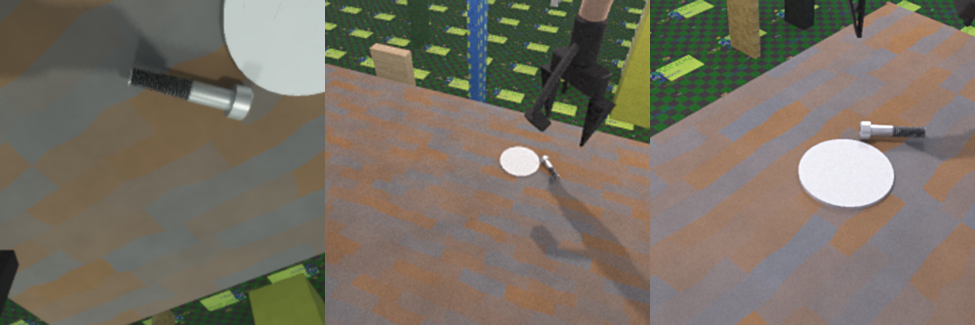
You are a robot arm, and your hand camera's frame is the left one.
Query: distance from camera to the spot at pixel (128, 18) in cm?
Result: about 16.8 cm
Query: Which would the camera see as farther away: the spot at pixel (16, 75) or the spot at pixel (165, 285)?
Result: the spot at pixel (165, 285)
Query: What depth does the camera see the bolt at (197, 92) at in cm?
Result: about 17.5 cm
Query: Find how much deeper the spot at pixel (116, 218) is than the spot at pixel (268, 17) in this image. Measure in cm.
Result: about 8.6 cm
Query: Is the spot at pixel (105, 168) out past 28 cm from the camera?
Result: nope
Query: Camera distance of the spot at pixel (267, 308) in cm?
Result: about 160.3 cm
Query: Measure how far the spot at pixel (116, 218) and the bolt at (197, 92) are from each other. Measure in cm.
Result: about 12.1 cm
